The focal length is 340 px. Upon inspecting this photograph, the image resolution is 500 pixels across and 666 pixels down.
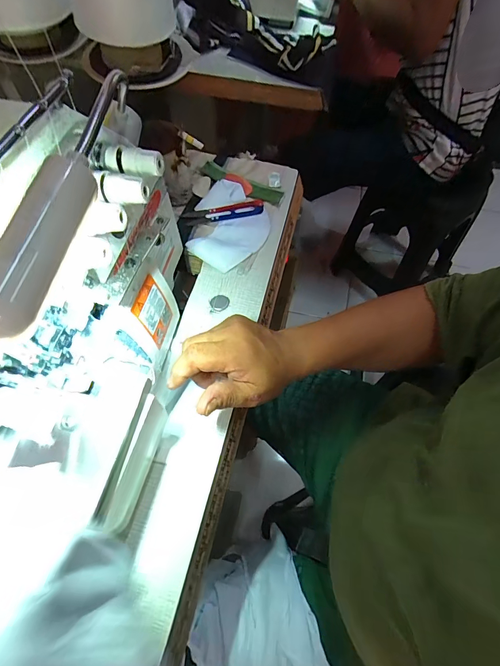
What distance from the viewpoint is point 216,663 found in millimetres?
380

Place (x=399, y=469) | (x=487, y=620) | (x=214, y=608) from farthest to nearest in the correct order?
(x=214, y=608) → (x=399, y=469) → (x=487, y=620)

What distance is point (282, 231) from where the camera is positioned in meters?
0.487

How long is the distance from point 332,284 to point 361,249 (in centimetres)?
25.3

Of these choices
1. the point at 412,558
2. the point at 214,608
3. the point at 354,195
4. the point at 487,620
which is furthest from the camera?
the point at 354,195

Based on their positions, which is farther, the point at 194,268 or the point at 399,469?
the point at 194,268

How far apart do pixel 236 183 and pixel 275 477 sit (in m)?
0.830

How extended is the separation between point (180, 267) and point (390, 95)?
80.2 cm

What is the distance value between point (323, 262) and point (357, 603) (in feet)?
5.123

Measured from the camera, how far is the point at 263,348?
0.319 metres

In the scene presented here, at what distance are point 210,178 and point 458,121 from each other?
695 mm

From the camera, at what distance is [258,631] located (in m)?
0.394

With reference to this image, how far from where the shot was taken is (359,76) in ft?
3.063

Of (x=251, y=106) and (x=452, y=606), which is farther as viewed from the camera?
(x=251, y=106)

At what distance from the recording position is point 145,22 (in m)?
0.381

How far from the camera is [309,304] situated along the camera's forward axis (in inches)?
52.90

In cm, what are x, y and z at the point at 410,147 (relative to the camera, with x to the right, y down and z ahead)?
(40.7, -47.0, 86.4)

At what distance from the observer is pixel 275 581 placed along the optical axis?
436 millimetres

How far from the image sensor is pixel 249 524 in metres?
0.944

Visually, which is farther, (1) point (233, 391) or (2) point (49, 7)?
(2) point (49, 7)

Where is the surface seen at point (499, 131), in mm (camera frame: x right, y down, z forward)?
(636, -513, 865)

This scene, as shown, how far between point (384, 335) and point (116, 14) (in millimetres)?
441

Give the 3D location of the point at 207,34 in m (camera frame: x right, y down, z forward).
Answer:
(-0.093, -0.669, 0.789)
